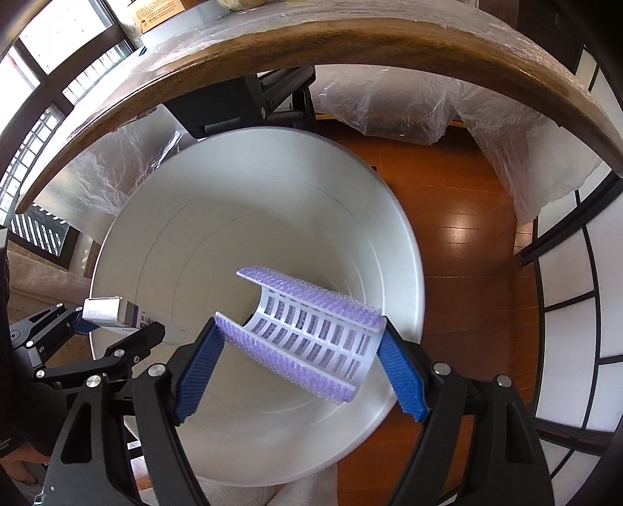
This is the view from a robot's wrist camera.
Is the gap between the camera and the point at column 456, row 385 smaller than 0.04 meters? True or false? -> false
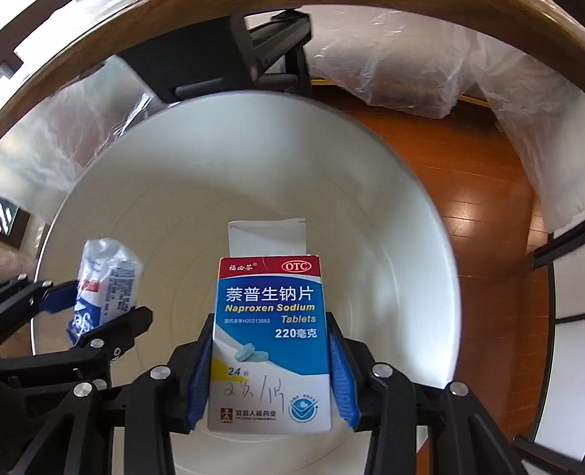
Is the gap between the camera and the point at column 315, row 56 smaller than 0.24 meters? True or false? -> false
